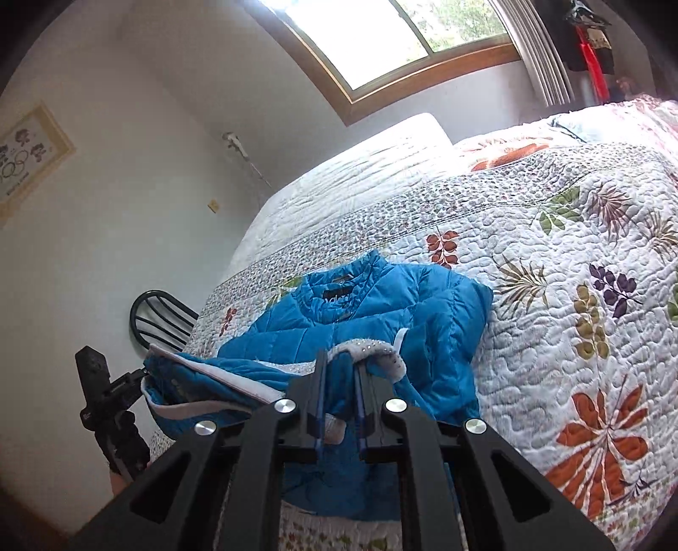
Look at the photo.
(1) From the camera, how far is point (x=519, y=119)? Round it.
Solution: Approx. 124 centimeters.
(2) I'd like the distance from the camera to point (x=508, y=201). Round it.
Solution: Approx. 37 centimeters.
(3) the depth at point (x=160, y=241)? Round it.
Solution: Approx. 130 centimeters.
